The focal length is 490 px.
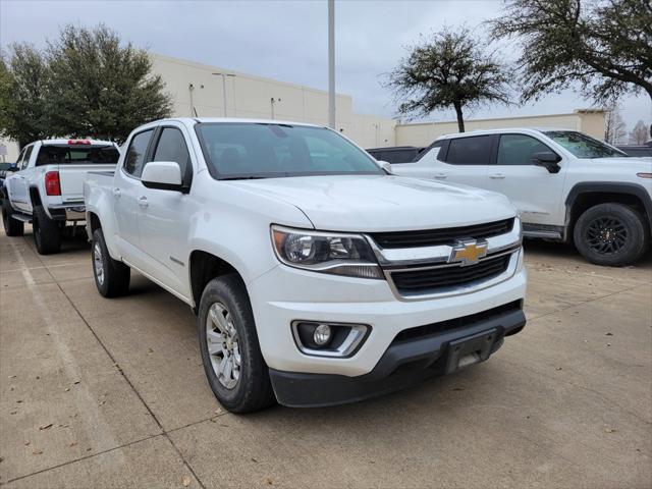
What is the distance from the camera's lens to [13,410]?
119 inches

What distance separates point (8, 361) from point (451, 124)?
5150cm

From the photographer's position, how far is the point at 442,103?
1992 cm

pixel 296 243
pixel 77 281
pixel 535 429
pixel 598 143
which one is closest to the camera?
pixel 296 243

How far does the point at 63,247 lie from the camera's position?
9625 mm

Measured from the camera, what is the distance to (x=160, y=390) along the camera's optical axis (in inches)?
127

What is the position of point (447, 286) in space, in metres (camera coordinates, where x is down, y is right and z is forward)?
(0.22, 0.63, 2.53)

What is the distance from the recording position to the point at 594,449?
2.57 metres

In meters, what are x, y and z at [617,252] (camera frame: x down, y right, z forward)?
(0.10, 3.99, 6.67)

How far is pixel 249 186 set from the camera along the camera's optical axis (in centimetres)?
285

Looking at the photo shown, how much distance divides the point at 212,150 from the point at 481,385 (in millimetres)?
2443

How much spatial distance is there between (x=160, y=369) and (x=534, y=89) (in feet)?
54.0

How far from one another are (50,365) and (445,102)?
18.8 metres

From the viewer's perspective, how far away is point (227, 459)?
2.49 metres

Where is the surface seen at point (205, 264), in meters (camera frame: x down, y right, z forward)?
(0.13, -0.78, 3.17)

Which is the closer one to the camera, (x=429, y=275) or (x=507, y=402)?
(x=429, y=275)

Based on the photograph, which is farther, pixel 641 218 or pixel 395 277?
pixel 641 218

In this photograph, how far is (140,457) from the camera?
2.52 meters

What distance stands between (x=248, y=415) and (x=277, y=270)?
104 cm

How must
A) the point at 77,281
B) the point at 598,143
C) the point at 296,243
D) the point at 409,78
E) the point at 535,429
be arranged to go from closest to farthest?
the point at 296,243
the point at 535,429
the point at 77,281
the point at 598,143
the point at 409,78

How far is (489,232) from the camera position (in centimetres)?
279

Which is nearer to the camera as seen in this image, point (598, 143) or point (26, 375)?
point (26, 375)

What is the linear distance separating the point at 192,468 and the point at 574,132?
24.7ft
